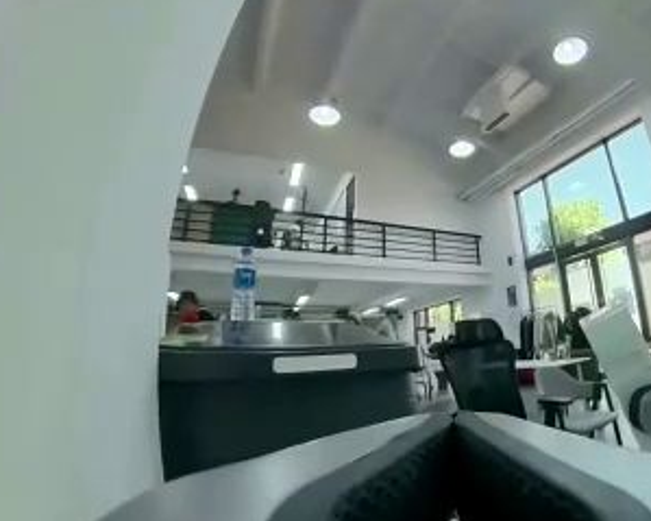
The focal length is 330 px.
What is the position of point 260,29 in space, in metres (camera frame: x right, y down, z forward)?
(-1.255, -3.519, 4.780)

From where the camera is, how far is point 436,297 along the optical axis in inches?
277.72

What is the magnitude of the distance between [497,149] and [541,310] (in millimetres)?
3533

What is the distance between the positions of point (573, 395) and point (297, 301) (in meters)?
5.407

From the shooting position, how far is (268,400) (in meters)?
0.517

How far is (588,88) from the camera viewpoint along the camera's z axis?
3.778 m

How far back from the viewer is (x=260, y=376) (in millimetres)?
480

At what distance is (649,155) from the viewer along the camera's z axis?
10.872 ft

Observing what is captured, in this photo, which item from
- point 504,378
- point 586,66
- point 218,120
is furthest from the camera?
point 218,120

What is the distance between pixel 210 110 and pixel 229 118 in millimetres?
381

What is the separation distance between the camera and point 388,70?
5022mm

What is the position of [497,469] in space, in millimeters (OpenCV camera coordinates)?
(40, 56, 69)

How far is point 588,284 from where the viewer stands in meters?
4.512

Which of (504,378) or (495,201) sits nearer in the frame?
(504,378)

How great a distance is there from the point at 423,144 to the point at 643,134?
14.498ft

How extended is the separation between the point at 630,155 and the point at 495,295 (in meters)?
3.981

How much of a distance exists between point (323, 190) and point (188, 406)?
21.372 feet

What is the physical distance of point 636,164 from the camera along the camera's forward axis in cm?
357.1

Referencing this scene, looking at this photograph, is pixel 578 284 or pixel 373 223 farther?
pixel 373 223

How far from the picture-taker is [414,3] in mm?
3716

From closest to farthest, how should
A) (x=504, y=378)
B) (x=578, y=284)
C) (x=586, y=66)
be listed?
(x=504, y=378)
(x=586, y=66)
(x=578, y=284)

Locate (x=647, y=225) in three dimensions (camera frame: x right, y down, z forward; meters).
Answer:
(4.828, -0.550, 3.381)

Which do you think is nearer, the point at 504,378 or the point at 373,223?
the point at 504,378
